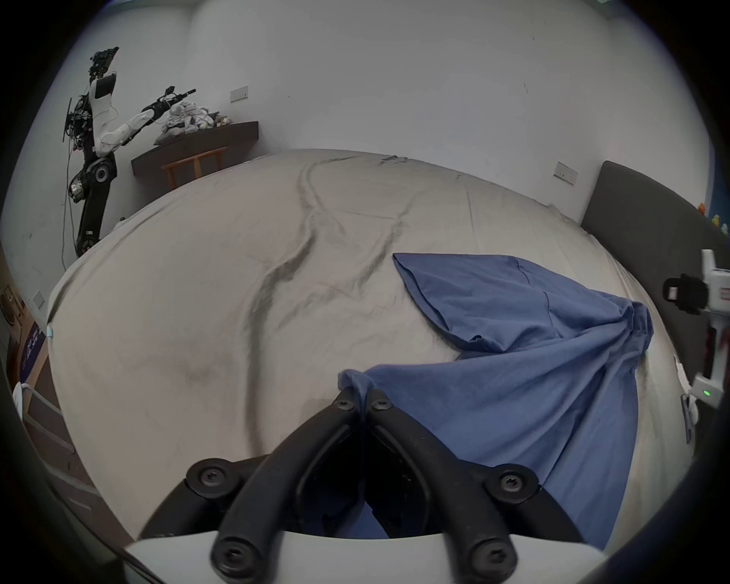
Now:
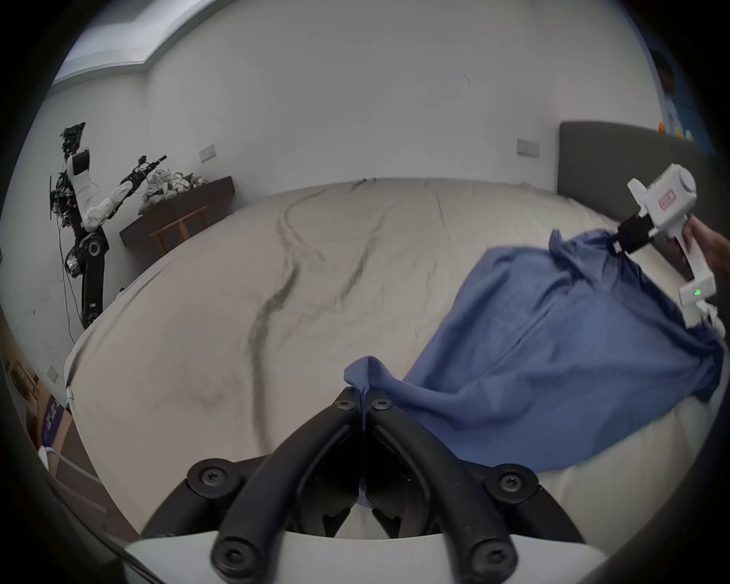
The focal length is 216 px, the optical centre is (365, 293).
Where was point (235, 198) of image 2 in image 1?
[258, 144]
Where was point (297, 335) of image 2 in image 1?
[305, 316]
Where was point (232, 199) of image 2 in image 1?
[255, 145]
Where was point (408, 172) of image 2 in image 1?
[440, 160]
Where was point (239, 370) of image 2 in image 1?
[234, 345]
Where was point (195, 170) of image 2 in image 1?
[222, 109]
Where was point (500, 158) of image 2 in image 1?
[535, 174]
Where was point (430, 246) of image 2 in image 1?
[457, 247]
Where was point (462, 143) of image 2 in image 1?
[503, 148]
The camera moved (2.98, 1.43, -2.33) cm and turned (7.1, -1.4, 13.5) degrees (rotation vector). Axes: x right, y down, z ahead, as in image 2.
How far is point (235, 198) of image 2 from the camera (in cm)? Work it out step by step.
Same point in image 1: (258, 144)
Lens distortion: too large to triangulate
Estimated depth ~ 132.4 cm
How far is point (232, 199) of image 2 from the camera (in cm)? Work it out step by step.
Same point in image 1: (255, 145)
Lens distortion: too large to triangulate
Estimated depth ~ 133.0 cm
